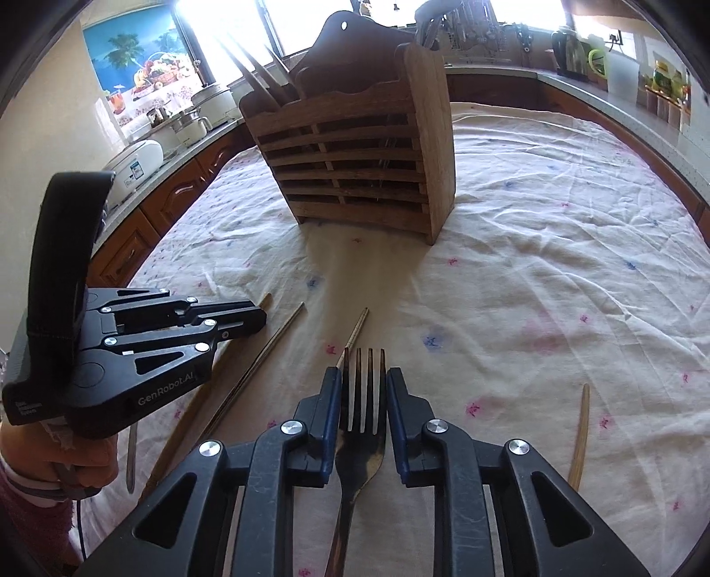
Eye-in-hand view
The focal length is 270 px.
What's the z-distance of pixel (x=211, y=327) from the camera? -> 13.7 cm
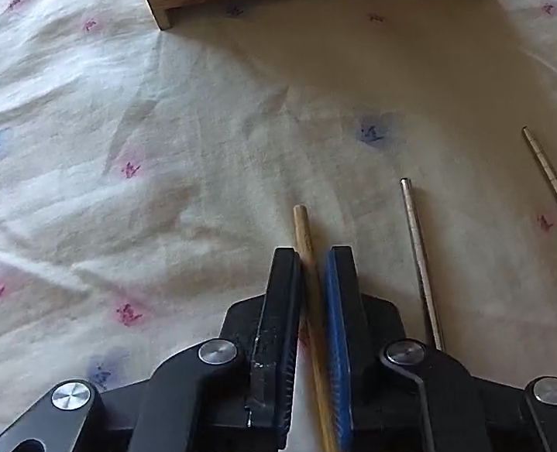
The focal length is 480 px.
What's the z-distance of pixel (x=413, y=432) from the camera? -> 7.2 cm
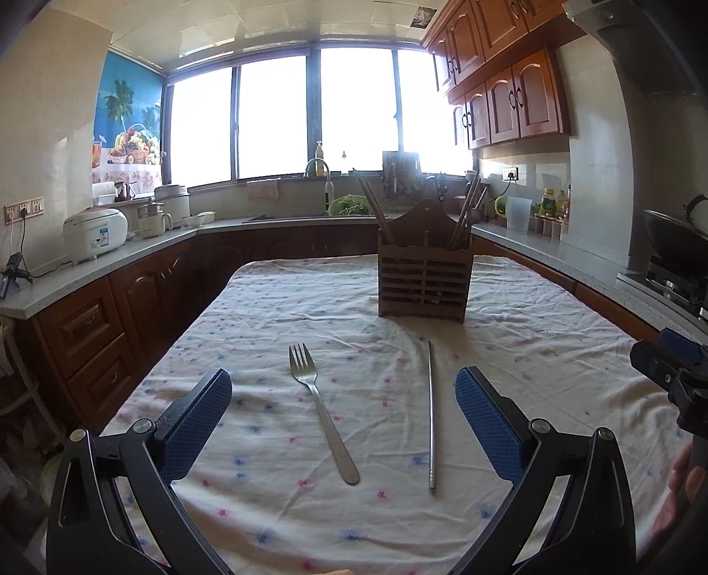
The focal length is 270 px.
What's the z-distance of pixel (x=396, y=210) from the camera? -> 168.3 cm
